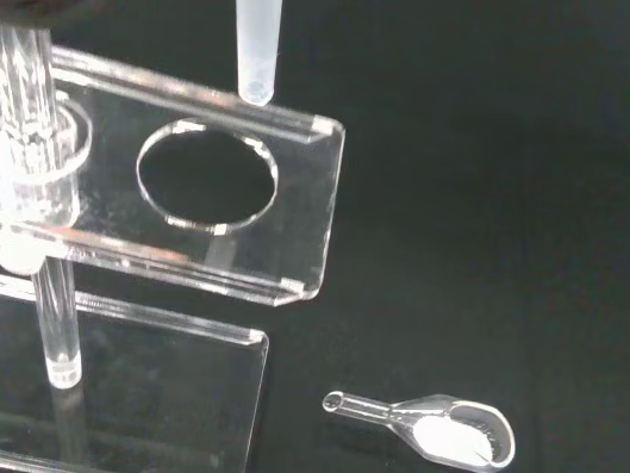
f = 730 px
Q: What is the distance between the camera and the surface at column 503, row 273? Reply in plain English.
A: From the viewpoint of this photo, the surface at column 503, row 273 is 48.3 centimeters away.
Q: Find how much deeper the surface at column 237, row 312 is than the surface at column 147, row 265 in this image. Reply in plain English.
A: Along the optical axis, the surface at column 237, row 312 is offset behind the surface at column 147, row 265 by 20.2 centimeters.
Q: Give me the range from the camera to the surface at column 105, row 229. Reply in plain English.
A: The surface at column 105, row 229 is at a depth of 22.2 centimeters.
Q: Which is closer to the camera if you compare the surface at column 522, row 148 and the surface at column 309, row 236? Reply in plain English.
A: Out of the surface at column 522, row 148 and the surface at column 309, row 236, closest to the camera is the surface at column 309, row 236.
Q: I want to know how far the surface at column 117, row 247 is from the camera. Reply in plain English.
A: The z-distance from the camera to the surface at column 117, row 247 is 22.1 centimeters.
